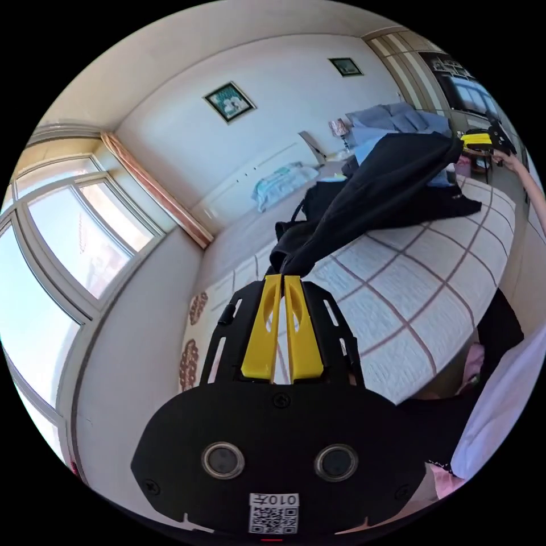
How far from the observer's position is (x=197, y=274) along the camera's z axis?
171.8 centimetres

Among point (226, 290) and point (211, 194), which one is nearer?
point (226, 290)

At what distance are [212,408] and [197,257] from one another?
2211mm

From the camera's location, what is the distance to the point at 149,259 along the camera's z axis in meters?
1.185

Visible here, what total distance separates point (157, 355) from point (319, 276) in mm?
1072

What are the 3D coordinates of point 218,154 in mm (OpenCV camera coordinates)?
(-812, -1790, 1817)

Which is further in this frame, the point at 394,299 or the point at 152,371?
the point at 152,371

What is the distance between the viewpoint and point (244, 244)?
145.9cm

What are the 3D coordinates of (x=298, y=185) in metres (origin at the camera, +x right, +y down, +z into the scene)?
(0.297, -1.141, 1.757)

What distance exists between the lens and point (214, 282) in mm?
1305

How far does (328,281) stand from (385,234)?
35.8 centimetres

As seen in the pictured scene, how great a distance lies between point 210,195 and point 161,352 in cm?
218.1

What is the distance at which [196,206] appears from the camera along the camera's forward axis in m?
2.151

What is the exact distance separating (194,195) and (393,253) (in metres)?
2.558

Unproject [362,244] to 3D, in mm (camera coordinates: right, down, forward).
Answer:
(405, -156, 661)

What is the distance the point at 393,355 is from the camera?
339 mm

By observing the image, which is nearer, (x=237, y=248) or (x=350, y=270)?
(x=350, y=270)

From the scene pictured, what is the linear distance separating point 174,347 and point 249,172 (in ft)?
7.739

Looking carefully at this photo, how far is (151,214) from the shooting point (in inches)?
68.43

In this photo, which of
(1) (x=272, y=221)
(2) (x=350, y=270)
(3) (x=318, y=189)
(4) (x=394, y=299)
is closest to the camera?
(4) (x=394, y=299)

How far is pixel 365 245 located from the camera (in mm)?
645

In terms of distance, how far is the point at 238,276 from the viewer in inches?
44.09

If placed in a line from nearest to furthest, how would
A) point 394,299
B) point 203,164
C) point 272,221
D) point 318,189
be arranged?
point 394,299
point 318,189
point 272,221
point 203,164
